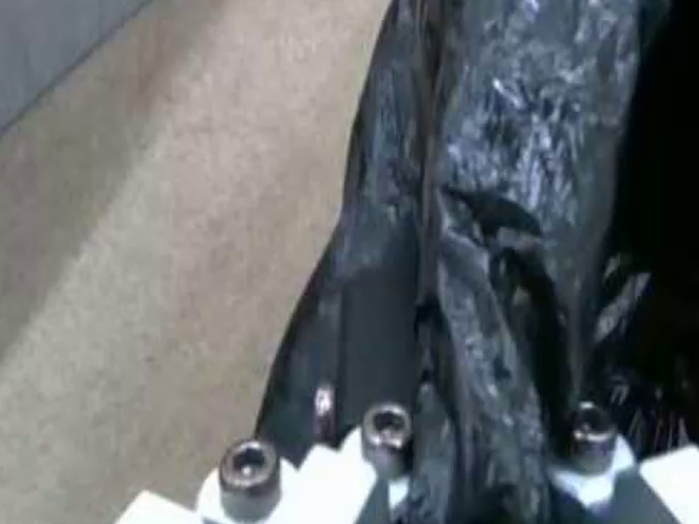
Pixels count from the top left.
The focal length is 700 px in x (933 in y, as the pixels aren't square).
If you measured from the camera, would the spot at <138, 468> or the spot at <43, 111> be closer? spot at <138, 468>
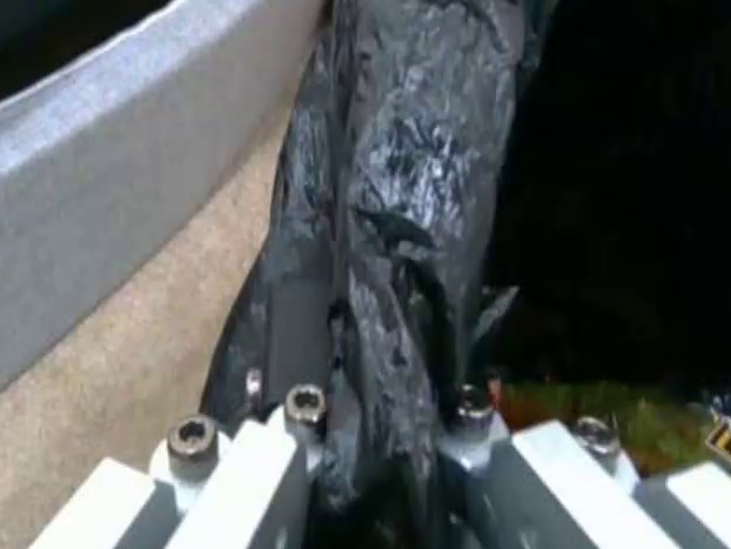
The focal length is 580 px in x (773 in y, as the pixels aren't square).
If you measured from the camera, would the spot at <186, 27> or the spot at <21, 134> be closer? spot at <21, 134>
